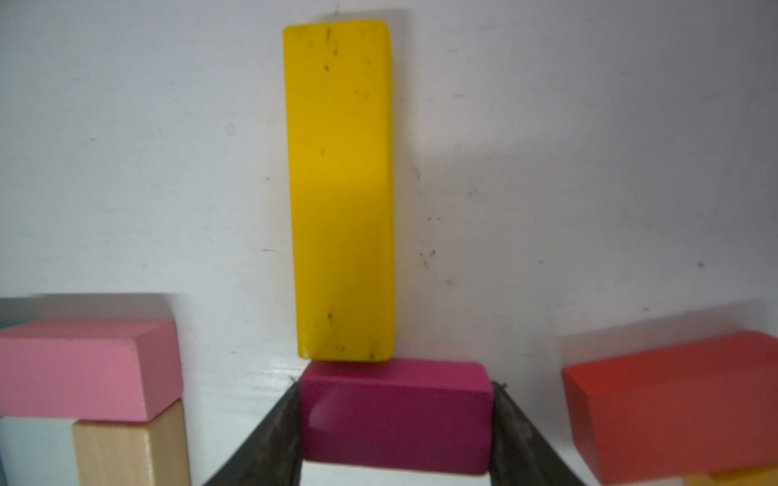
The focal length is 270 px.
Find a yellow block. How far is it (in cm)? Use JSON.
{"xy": [336, 56], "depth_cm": 7.6}
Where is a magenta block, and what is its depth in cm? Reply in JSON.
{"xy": [401, 414], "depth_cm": 8.1}
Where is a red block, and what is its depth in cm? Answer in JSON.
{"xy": [674, 410], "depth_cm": 7.8}
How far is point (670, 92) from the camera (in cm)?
8.3
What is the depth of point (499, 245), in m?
0.091
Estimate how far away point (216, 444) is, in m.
0.109
